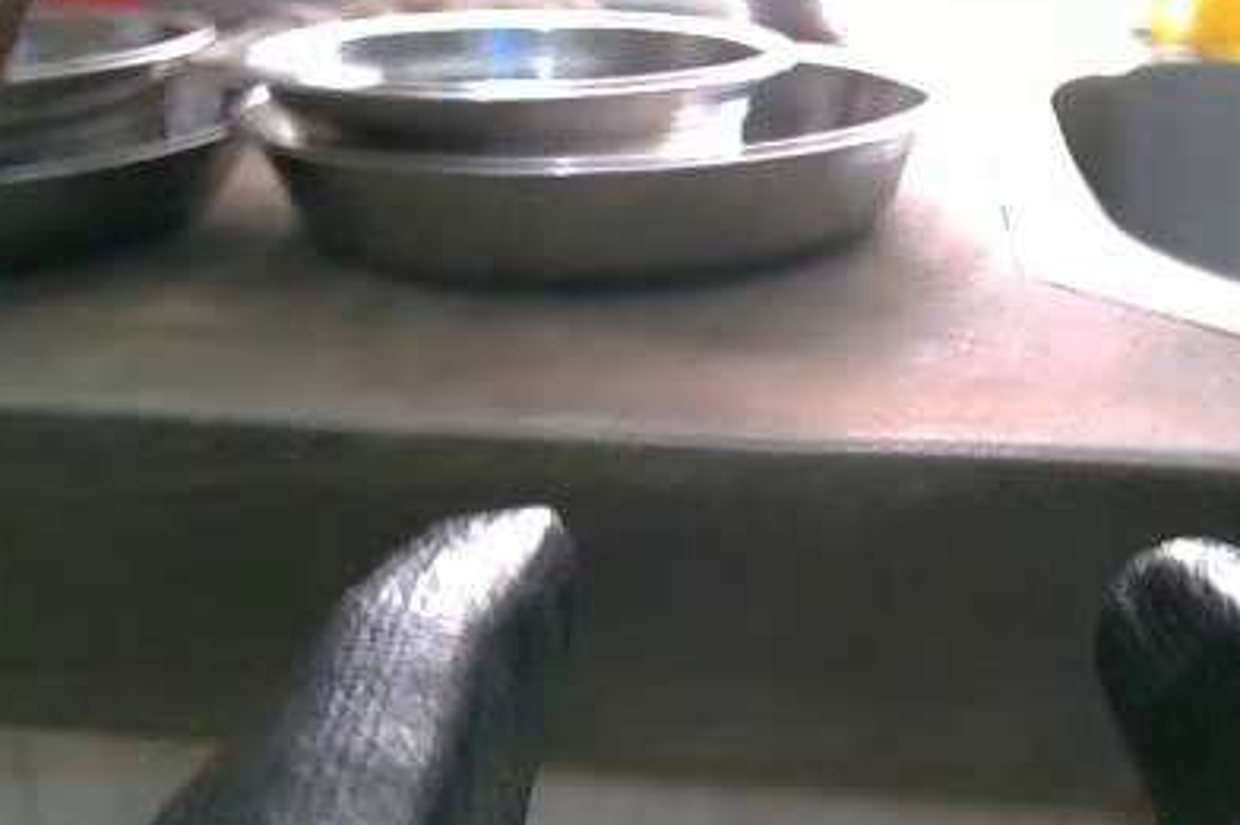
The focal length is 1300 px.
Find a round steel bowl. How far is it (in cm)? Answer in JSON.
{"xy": [814, 175], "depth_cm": 30.0}
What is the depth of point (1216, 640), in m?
0.086
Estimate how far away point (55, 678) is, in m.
0.268
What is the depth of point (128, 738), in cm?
29.2
